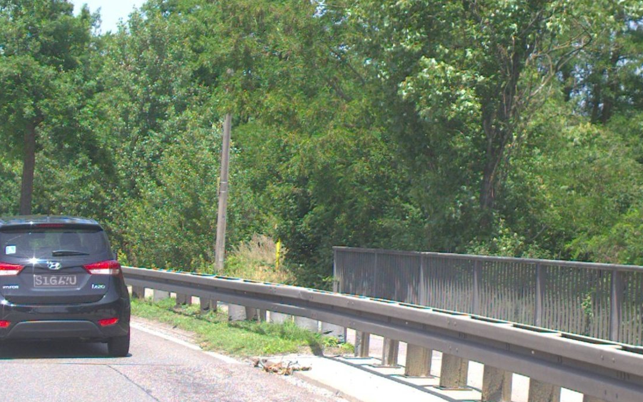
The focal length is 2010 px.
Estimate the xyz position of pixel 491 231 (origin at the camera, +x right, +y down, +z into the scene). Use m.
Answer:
(2.39, 0.43, 28.61)

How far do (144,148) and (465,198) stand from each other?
31.1 meters

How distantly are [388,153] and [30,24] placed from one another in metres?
17.3

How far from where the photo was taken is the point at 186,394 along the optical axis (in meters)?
17.3

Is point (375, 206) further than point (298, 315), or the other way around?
point (375, 206)

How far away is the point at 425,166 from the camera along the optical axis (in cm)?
2948

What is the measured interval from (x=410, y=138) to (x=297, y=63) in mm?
5267

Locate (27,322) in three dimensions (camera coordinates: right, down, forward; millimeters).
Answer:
(-3116, 1283, 21217)

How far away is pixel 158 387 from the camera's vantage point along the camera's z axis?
17.9 m

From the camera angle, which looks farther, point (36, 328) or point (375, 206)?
point (375, 206)

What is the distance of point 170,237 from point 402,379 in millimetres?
38489

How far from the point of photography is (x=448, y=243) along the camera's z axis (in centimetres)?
2921

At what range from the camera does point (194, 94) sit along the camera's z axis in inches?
2362

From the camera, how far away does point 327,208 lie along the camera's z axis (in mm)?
39147

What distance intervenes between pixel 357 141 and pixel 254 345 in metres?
10.5

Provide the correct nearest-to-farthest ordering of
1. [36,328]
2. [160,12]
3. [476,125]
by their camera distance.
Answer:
1. [36,328]
2. [476,125]
3. [160,12]

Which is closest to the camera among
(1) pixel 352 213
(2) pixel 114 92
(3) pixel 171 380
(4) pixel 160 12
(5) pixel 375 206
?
(3) pixel 171 380

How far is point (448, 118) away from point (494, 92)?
27.2 inches

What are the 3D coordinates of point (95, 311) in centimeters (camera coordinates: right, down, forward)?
(-241, 116, 2134)

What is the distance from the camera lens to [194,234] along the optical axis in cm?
5487

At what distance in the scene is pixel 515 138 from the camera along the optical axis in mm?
28740

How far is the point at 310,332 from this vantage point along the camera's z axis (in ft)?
74.9

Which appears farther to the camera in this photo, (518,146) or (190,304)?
(190,304)
